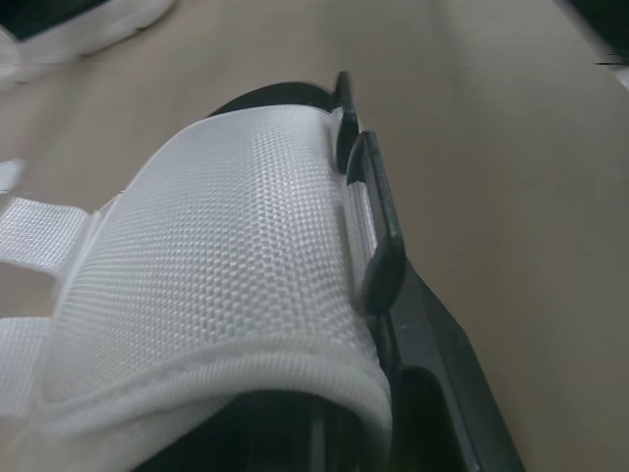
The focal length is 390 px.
What is the Euclidean distance between the surface at column 175, row 299 and the surface at column 219, row 150?
1.8 in

What's the depth of the surface at column 175, row 299 in this frame?
2.7 in

Camera distance of the surface at column 218, row 274?
2.6 in

distance camera the surface at column 546, row 337
4.0 in

dist the surface at column 600, row 394 to the surface at column 298, row 195?
3.4 in

Please determine how far apart the surface at column 218, row 274 and the surface at column 546, row 337 are.
3.4 in

